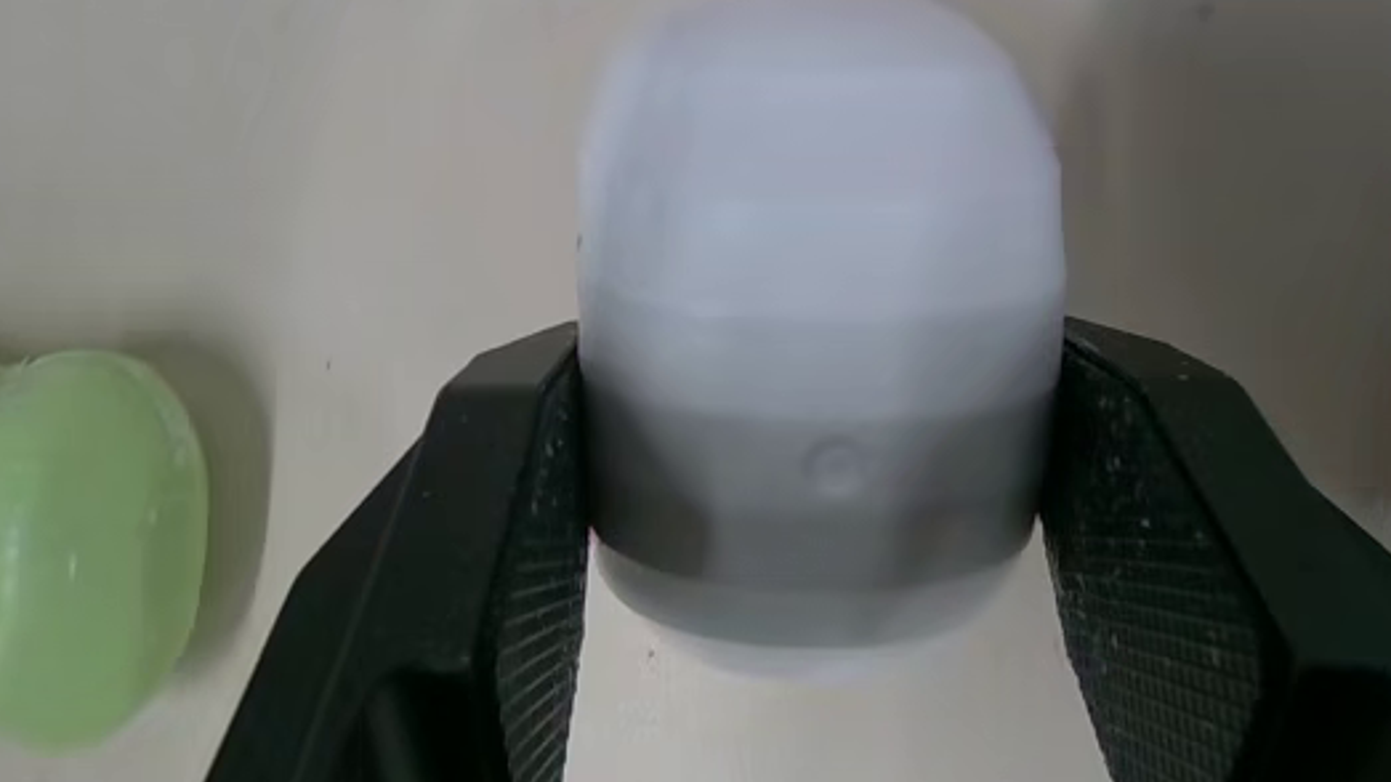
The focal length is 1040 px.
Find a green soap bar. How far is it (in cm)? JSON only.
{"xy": [30, 493], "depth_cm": 12.3}
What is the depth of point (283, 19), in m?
0.138
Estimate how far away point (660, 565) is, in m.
0.083
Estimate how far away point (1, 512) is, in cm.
12.4
